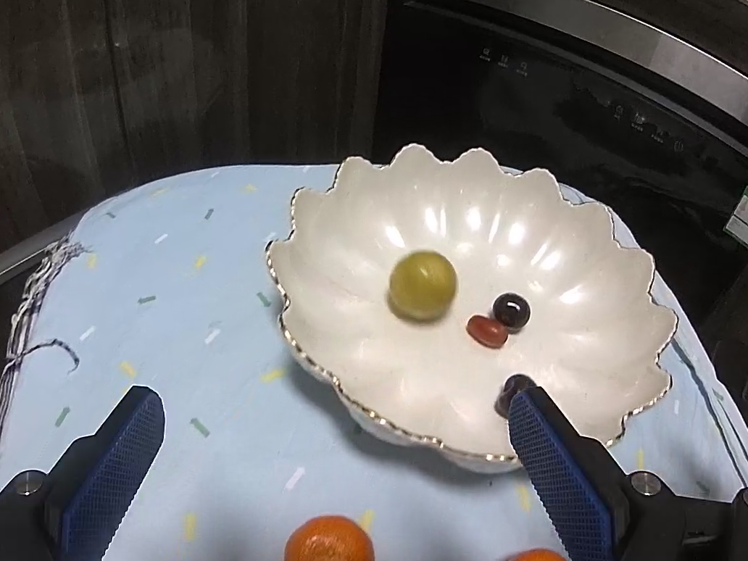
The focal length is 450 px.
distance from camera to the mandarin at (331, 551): 0.177 metres.
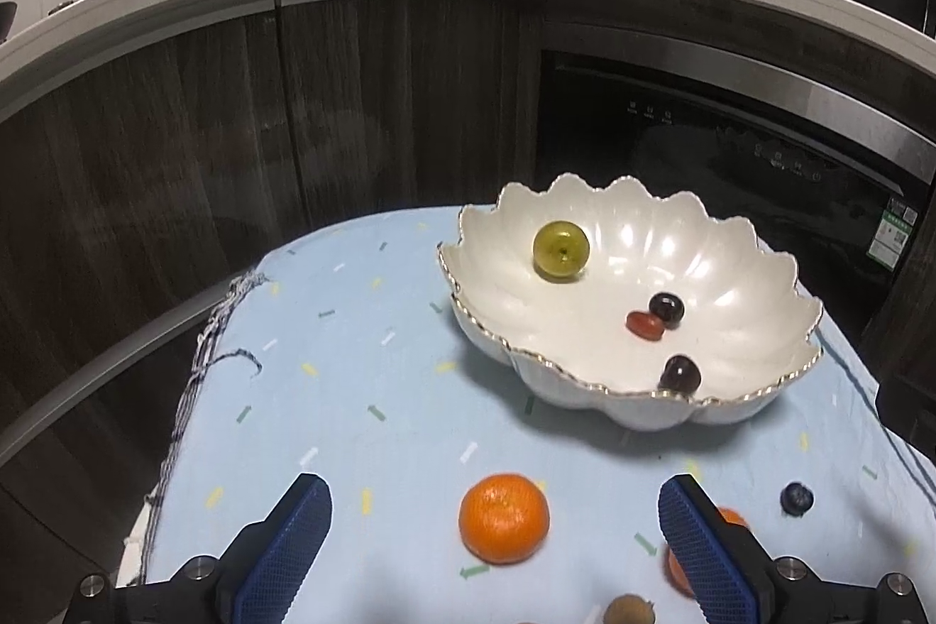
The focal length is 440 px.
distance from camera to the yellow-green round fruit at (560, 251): 0.348 metres.
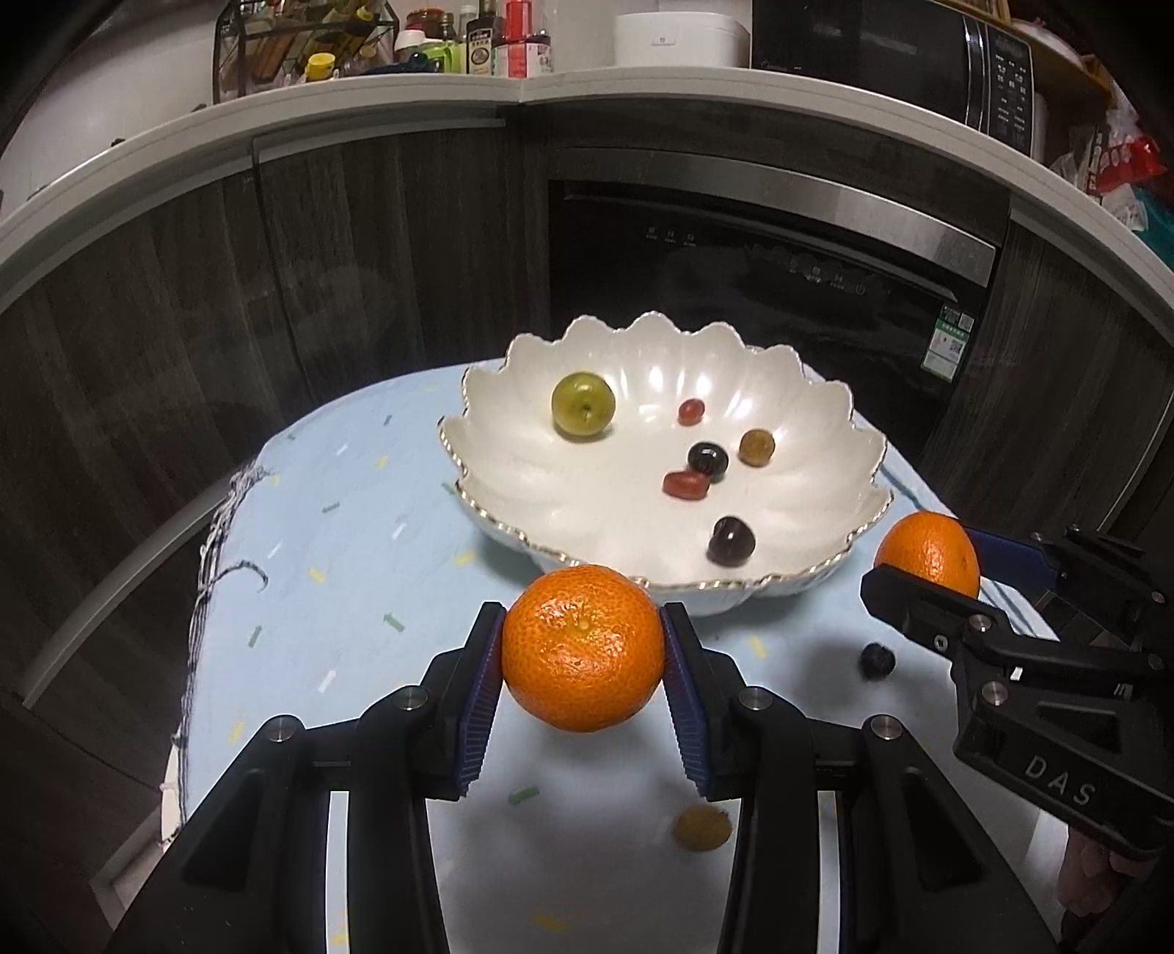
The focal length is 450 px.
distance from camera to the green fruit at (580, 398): 0.320 metres.
